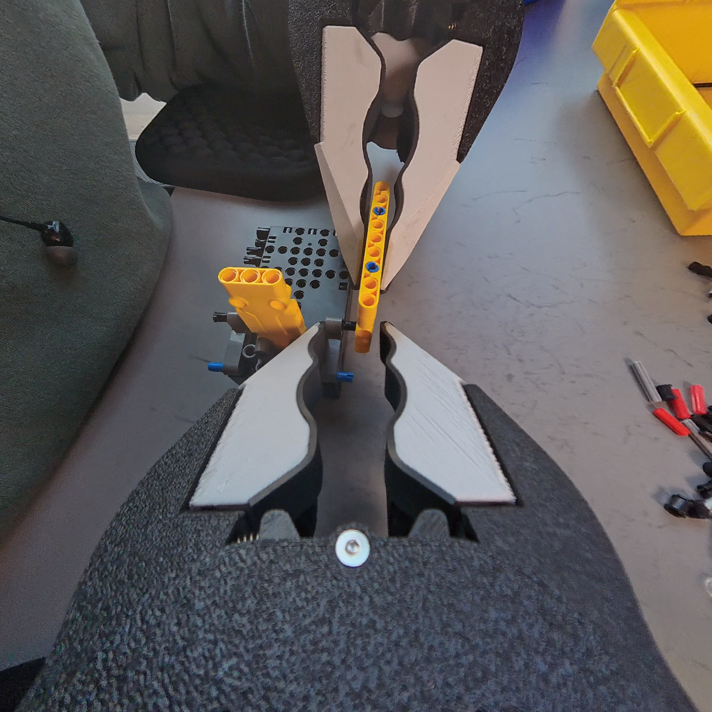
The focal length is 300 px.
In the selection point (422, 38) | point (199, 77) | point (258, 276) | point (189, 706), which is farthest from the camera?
point (199, 77)

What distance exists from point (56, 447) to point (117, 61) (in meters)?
0.310

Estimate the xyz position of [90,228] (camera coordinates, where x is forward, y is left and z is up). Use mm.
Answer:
(164, 146, 70)

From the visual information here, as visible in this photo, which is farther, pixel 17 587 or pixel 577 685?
pixel 17 587

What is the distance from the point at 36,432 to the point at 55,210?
0.110m

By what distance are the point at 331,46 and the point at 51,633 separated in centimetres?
27.8

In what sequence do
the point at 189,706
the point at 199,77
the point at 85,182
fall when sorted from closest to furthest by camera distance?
the point at 189,706 < the point at 85,182 < the point at 199,77

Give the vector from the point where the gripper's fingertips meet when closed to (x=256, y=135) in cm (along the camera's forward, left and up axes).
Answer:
(8.9, 8.0, 16.4)

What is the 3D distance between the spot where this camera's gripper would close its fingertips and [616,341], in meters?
0.158

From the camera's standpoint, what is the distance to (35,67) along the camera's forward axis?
14.4 cm

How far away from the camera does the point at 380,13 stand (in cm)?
12.1

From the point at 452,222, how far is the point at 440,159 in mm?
100

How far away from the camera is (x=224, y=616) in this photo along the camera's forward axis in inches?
1.73

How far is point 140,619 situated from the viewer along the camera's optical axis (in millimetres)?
43

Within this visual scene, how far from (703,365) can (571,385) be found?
0.252 ft

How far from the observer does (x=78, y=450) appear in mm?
165

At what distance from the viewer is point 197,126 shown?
250 mm

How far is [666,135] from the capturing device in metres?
0.197

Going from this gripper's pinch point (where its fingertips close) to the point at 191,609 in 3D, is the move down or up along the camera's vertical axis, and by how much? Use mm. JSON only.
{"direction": "down", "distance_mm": 52}

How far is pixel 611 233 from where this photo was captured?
0.212 m

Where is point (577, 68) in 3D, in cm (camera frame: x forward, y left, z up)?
(29.7, -22.1, 28.6)

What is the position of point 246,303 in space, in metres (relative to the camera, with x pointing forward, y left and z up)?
(0.115, 0.042, 0.020)

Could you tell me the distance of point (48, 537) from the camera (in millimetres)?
148

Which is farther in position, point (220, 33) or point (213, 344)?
point (220, 33)

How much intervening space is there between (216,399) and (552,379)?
19.4cm

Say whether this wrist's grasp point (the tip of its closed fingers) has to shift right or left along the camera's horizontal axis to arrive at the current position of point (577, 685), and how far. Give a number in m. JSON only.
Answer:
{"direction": "right", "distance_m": 0.028}

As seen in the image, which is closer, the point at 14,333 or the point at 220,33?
the point at 14,333
